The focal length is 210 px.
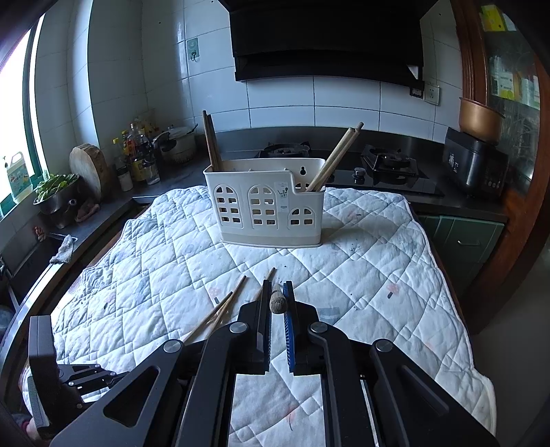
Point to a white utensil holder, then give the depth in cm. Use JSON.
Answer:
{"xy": [266, 206], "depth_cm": 33.6}

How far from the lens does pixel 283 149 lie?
85.0 cm

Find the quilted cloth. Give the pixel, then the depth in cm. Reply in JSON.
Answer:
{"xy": [378, 268], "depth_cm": 31.8}

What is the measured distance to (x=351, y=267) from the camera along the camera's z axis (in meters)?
0.325

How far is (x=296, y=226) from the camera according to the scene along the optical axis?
13.96 inches

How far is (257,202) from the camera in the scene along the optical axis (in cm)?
33.6

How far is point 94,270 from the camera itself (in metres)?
0.343

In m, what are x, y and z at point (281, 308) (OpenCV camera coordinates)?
(0.003, 0.035, 0.096)

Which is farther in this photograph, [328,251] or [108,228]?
[108,228]

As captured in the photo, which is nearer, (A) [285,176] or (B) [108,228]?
(A) [285,176]

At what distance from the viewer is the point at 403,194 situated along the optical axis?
57.3cm

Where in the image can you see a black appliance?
(474, 169)

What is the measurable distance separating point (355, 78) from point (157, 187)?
102.6 centimetres

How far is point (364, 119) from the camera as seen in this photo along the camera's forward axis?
2.844 ft

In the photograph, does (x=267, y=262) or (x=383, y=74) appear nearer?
(x=267, y=262)

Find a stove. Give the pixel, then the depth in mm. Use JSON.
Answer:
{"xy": [388, 165], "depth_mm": 706}

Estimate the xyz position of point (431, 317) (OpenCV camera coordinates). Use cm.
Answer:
(22.5, 12.0, 22.4)

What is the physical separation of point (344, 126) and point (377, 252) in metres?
0.823

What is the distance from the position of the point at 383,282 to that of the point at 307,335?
0.883ft

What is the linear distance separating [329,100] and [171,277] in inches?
39.14

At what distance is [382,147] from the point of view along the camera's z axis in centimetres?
90.5
